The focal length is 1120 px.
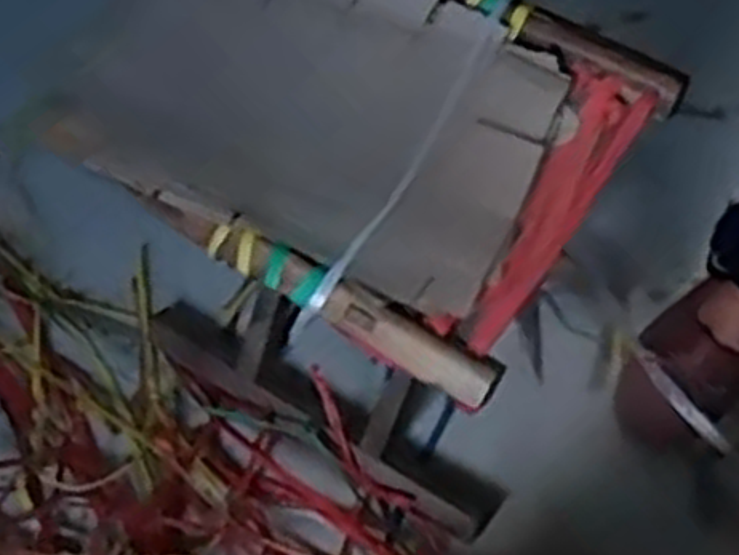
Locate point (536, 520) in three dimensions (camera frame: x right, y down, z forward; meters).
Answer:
(0.129, 0.187, 0.879)

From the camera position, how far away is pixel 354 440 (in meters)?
0.853

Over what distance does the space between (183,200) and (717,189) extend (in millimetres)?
530

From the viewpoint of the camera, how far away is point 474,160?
0.635 m

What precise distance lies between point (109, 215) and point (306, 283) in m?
0.430

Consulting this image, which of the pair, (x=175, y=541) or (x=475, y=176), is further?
(x=175, y=541)

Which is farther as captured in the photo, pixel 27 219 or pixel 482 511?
pixel 27 219

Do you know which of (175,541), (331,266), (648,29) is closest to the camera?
(331,266)

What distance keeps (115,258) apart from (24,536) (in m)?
0.242

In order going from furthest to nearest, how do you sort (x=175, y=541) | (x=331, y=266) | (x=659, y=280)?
1. (x=659, y=280)
2. (x=175, y=541)
3. (x=331, y=266)

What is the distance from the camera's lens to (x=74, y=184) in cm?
100.8

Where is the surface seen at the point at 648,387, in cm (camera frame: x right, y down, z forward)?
(22.1, 8.7, 89.2)

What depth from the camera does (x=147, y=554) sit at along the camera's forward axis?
843 mm

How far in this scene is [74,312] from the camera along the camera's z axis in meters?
0.943

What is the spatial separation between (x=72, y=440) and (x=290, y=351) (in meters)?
0.184

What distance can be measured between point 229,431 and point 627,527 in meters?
0.318

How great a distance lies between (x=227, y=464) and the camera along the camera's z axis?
887mm

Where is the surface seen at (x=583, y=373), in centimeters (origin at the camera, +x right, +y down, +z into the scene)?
(17.1, 7.6, 90.2)

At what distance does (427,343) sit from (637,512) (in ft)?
1.226

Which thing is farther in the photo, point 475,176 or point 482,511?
point 482,511

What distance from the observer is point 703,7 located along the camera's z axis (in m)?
1.082

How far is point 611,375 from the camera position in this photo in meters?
0.901

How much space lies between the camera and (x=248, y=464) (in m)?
0.883
